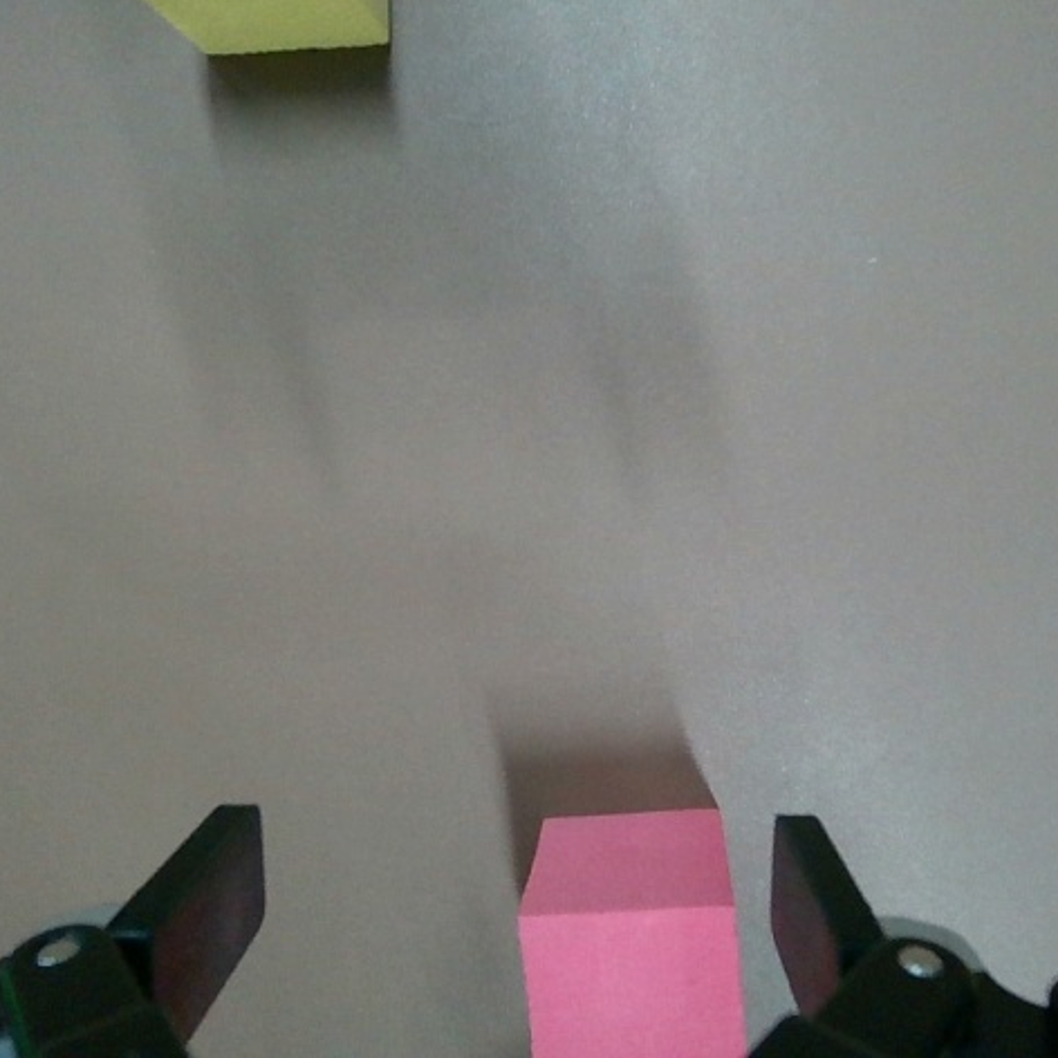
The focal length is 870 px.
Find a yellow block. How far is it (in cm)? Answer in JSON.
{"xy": [225, 16], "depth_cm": 24.6}
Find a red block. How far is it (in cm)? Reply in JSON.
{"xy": [628, 911], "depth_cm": 23.5}
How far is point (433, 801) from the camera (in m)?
0.30
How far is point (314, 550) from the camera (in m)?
0.29
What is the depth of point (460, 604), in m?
0.29
